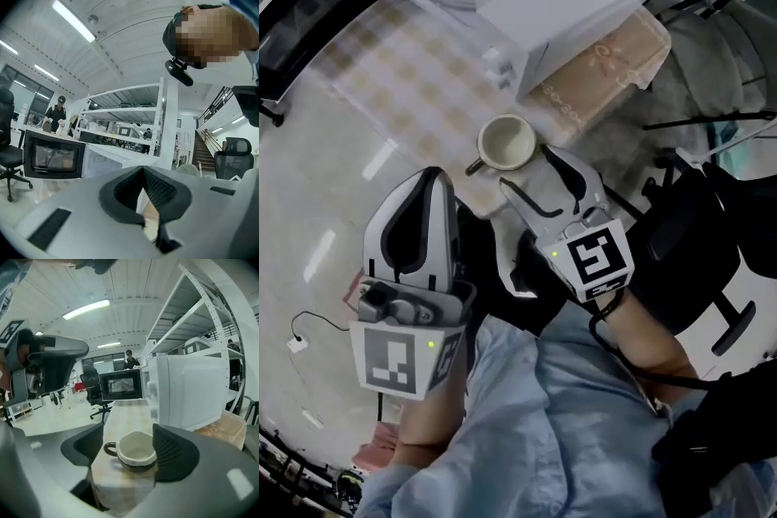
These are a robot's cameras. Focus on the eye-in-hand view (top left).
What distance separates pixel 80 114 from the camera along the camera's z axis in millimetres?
1837

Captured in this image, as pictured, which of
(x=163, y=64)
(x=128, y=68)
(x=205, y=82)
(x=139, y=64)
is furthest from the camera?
(x=128, y=68)

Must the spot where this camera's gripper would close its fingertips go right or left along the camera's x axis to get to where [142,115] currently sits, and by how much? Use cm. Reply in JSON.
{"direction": "right", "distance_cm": 18.8}

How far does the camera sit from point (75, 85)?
291.0cm

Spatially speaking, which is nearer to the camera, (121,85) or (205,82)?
(205,82)

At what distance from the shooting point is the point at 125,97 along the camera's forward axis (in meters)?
1.552

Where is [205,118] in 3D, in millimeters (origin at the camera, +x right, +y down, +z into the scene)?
(5086, -765, 3638)

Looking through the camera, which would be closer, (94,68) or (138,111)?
(138,111)

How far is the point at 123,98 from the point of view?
1.628 meters

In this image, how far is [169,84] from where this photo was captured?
1321 millimetres

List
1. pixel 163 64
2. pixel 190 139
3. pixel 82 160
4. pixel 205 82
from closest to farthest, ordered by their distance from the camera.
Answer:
pixel 82 160, pixel 205 82, pixel 163 64, pixel 190 139

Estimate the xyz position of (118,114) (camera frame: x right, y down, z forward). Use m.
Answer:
(-0.208, -0.282, 1.434)

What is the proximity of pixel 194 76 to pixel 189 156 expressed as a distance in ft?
8.760

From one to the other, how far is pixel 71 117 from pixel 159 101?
15.791ft

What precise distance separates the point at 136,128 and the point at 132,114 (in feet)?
0.841

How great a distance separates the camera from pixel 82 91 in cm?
334.2

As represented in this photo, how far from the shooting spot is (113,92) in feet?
4.646

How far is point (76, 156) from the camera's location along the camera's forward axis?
16.17 inches

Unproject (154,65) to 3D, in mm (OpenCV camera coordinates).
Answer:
(580, -1594, 1492)

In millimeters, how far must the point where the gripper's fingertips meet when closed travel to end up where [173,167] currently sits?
3427

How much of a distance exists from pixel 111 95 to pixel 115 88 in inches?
59.75

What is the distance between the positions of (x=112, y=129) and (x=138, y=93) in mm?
834

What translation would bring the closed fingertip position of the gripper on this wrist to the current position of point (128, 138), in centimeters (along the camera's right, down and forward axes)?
(-4.2, 6.5, 85.5)

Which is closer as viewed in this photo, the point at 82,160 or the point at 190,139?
the point at 82,160

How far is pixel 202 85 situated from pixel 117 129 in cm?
489.4

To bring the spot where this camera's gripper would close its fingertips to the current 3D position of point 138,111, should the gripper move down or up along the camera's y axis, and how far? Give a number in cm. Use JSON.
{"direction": "up", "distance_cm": 30.1}

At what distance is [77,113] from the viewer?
420.4 centimetres
